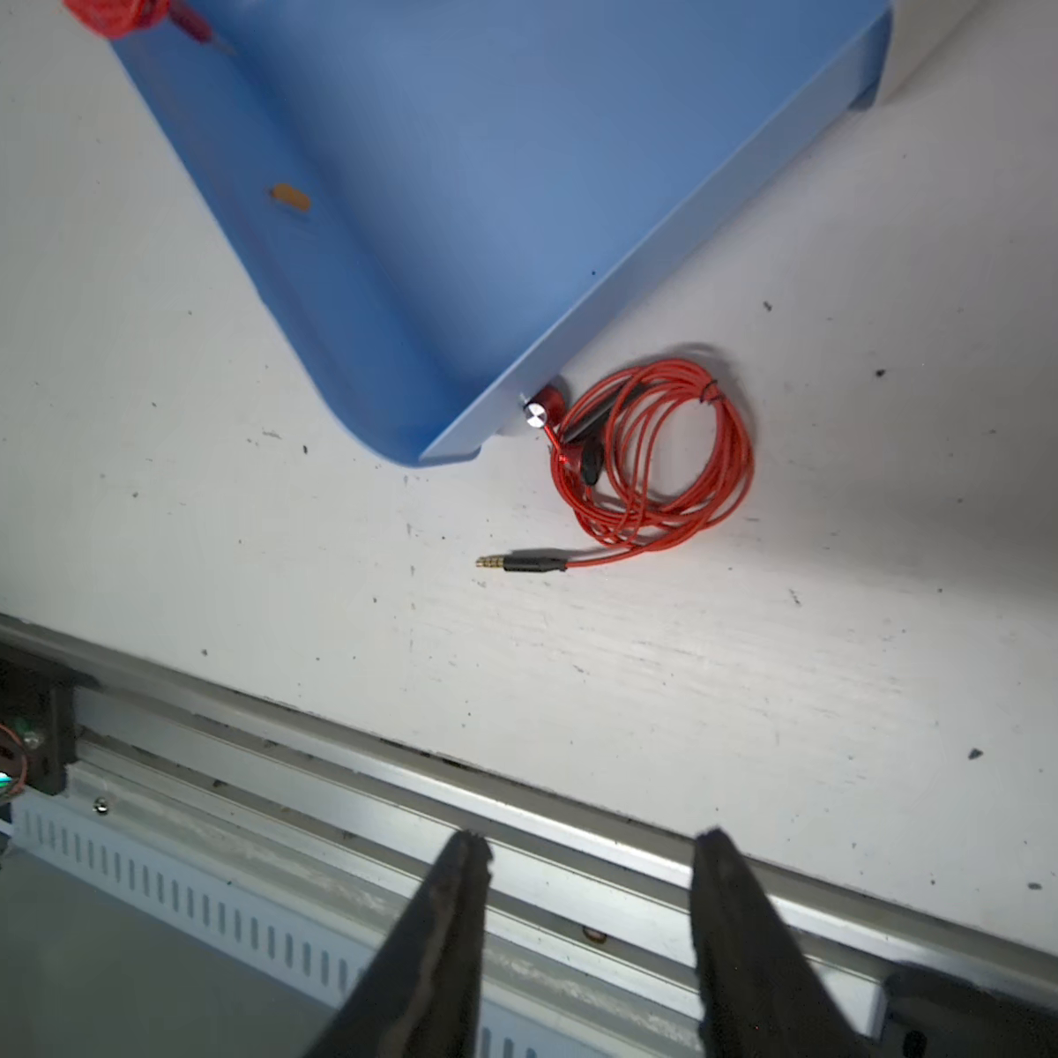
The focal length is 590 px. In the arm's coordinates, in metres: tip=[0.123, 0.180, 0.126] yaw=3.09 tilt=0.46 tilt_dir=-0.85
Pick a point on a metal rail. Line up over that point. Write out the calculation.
Metal rail: at (368, 761)
Spot straight below the gripper: (695, 633)
Offset right in the picture ≈ -0.142 m
Offset up in the picture ≈ -0.069 m
Picture right, in the arm's axes = (cos(yaw), sin(yaw)) = (cos(3.09), sin(3.09)) = (-0.999, 0.052)
Picture up, in the arm's axes = (-sin(yaw), cos(yaw)) = (-0.052, -0.999)
Move = offset right * picture right + offset up * picture up = -0.142 * (-0.999, 0.052) + (-0.069) * (-0.052, -0.999) = (0.145, 0.062) m
Target = tip + move = (0.123, 0.180) + (0.145, 0.062) = (0.268, 0.242) m
Length of the move = sqrt(0.145^2 + 0.062^2) = 0.158 m
Lined up already (within 0.02 m)? 0.158 >= 0.02, so no
